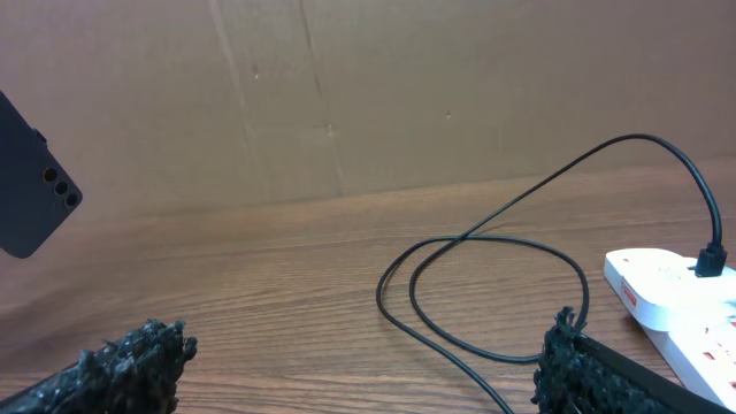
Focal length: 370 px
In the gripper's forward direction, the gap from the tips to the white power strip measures 0.130m.
